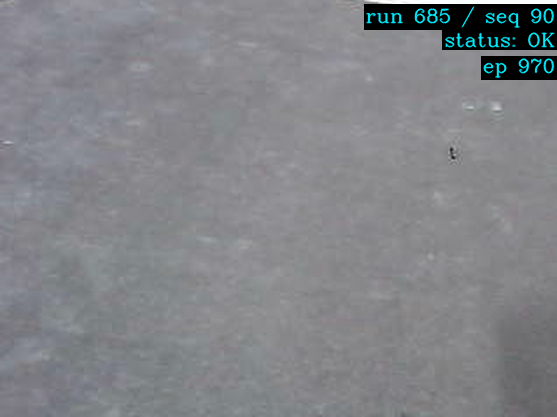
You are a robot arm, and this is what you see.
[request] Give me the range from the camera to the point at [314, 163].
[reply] Approximately 45.5 cm.
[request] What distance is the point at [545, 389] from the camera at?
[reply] Approximately 30.2 cm.
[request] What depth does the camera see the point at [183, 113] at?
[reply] That's 50.1 cm.
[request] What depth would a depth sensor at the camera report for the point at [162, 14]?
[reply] Roughly 65.6 cm from the viewpoint.
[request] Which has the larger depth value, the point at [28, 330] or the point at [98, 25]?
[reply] That's the point at [98, 25].
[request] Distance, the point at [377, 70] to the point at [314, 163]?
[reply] Just about 15.9 cm.
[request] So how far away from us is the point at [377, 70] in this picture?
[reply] Roughly 58.4 cm from the viewpoint.
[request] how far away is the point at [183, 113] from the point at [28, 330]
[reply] Around 20.8 cm.
